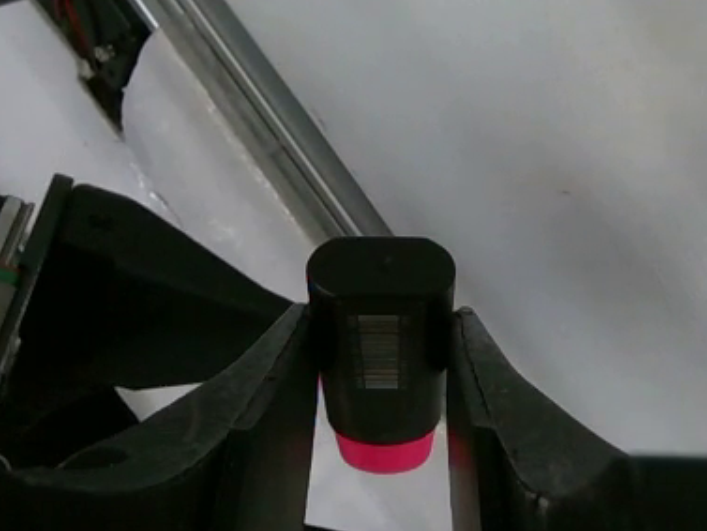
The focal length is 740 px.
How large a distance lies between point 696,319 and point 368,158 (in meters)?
0.17

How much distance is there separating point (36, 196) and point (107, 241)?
638mm

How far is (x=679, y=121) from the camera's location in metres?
0.23

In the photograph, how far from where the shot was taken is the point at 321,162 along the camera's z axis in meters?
0.39

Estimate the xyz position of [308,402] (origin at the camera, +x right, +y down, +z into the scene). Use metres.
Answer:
(-0.007, 0.022, 0.124)

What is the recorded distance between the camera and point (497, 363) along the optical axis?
0.355ft

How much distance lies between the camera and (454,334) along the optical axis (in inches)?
4.84

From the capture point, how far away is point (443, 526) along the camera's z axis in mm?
494

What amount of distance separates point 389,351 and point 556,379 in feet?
0.73

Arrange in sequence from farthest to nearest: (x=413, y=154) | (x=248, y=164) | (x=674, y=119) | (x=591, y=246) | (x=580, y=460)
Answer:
(x=248, y=164)
(x=413, y=154)
(x=591, y=246)
(x=674, y=119)
(x=580, y=460)

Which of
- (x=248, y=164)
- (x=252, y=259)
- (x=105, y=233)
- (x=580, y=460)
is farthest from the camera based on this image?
(x=252, y=259)

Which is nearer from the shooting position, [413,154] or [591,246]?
[591,246]

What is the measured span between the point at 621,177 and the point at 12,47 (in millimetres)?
533

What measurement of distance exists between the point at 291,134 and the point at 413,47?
0.12 m

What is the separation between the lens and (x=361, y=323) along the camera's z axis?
138mm

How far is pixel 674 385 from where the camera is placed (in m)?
0.29

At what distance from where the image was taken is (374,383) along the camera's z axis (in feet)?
0.49

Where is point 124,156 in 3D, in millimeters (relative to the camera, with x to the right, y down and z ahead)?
(-170, -82, 562)

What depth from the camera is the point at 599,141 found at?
257 mm

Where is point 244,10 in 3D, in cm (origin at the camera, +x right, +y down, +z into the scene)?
(-5.4, -12.8, 36.7)

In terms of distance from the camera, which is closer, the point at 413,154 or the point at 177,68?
the point at 413,154

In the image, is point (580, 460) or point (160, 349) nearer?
point (580, 460)

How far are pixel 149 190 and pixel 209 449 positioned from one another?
19.98 inches
